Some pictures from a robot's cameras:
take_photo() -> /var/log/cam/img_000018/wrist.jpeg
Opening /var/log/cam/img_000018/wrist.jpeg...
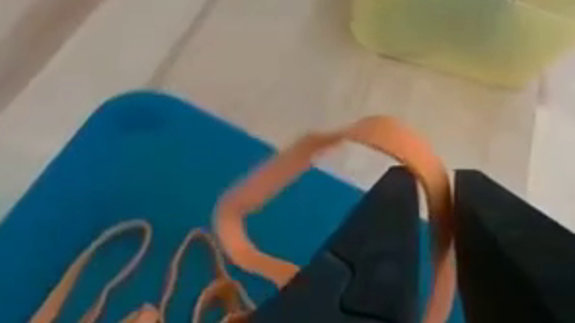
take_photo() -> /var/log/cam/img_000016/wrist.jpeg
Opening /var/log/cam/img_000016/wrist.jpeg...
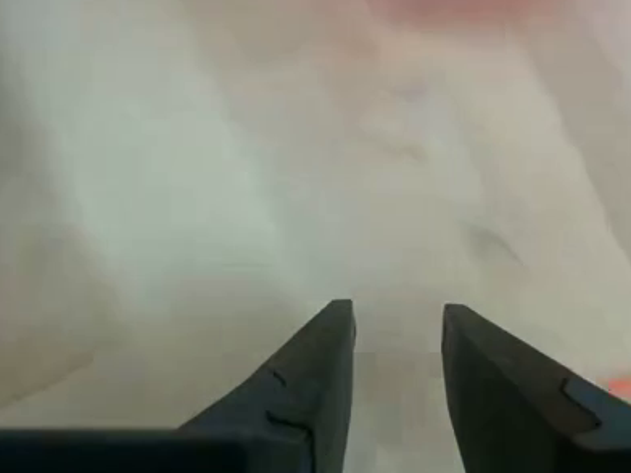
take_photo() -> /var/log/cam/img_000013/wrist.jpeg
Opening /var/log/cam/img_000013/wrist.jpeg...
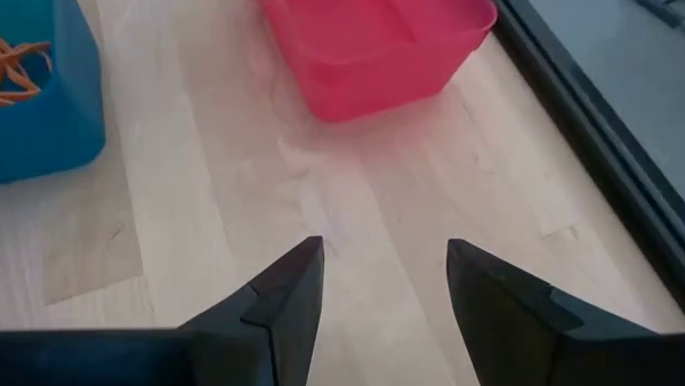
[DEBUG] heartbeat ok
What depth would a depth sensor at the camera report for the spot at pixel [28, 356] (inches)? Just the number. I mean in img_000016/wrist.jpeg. 5.1
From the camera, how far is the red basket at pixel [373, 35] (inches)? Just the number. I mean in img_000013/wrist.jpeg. 11.7
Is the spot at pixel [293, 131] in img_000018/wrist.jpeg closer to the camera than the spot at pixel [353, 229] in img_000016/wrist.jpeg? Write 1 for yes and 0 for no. 0
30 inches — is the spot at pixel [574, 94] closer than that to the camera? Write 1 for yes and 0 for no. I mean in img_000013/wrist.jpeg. 1
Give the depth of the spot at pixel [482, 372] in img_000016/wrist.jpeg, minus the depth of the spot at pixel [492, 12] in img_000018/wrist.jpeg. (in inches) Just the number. -8.7
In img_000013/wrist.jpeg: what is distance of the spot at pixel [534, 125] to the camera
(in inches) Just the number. 10.9
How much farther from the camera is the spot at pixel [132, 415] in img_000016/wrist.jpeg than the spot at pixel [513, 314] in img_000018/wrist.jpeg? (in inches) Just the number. 2.3
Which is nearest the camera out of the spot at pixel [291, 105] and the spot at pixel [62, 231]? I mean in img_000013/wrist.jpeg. spot at pixel [62, 231]
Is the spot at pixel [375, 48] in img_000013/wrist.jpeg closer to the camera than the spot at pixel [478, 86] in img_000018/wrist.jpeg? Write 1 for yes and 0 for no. 1
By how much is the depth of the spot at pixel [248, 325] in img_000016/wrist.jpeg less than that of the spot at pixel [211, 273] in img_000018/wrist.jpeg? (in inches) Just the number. 4.6
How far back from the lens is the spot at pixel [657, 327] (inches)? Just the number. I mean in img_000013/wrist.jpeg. 8.6
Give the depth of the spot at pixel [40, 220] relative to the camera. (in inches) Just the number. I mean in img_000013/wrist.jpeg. 8.3
